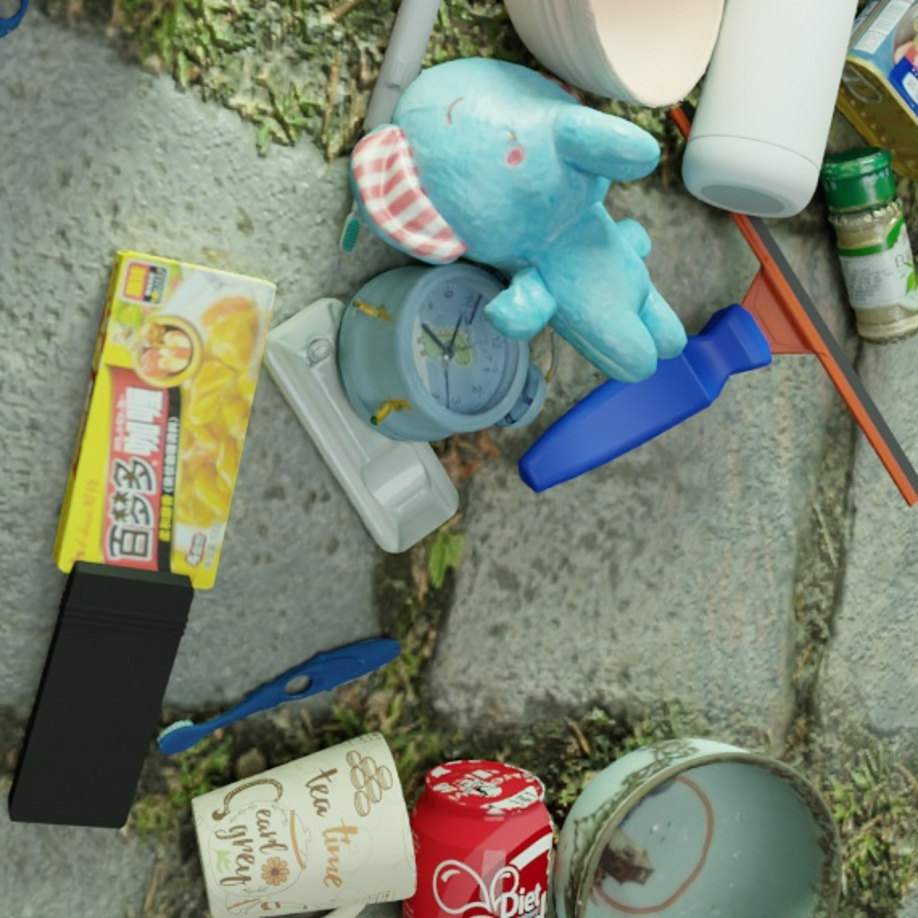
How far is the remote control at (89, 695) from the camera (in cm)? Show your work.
Edge pixels: (134, 568), (63, 825)
Real size across the view ≈ 12.6 cm
Size in pixels = √((134 − 63)² + (825 − 568)²) = 267 px
Focal length ≈ 1480 px
Depth = focal length × real size ÷ size in pixels = 1480 × 12.6 ÷ 267 = 69.8 cm
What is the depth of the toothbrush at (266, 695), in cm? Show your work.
Edge pixels: (157, 741), (399, 642)
Real size across the view ≈ 13.2 cm
Size in pixels = √((399 − 157)² + (741 − 642)²) = 261 px
Depth = focal length × real size ÷ size in pixels = 1480 × 13.2 ÷ 261 = 74.9 cm
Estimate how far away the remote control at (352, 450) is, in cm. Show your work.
Edge pixels: (291, 316), (428, 535)
Real size across the view ≈ 13.0 cm
Size in pixels = √((428 − 291)² + (535 − 316)²) = 258 px
Depth = focal length × real size ÷ size in pixels = 1480 × 13.0 ÷ 258 = 74.6 cm
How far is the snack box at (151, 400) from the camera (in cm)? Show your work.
Edge pixels: (198, 266), (134, 568)
Real size across the view ≈ 14.7 cm
Size in pixels = √((198 − 134)² + (568 − 266)²) = 309 px
Depth = focal length × real size ÷ size in pixels = 1480 × 14.7 ÷ 309 = 70.4 cm
